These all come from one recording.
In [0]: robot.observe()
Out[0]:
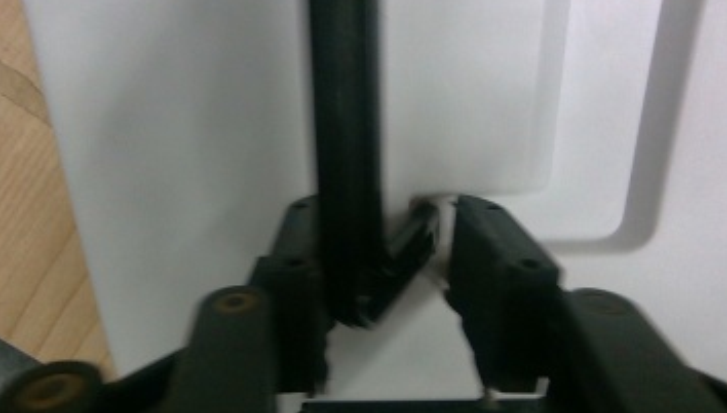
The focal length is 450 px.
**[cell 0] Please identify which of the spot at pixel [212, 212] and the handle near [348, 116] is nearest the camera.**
The handle near [348, 116]

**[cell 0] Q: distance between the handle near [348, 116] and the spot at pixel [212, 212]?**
~5.9 centimetres

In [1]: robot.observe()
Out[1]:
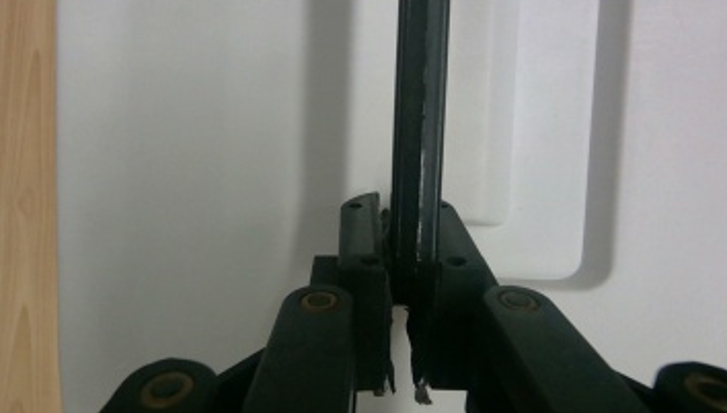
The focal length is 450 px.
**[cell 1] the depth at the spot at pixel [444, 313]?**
~7.9 centimetres

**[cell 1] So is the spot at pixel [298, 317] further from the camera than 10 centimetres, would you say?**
No

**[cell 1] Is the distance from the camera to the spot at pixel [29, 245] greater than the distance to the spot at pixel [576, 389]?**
Yes

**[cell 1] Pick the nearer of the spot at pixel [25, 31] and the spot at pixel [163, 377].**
The spot at pixel [163, 377]

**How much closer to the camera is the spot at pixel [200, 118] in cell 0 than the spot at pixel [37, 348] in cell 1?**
20.5 centimetres

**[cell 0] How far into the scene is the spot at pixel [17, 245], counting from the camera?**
~13.9 centimetres

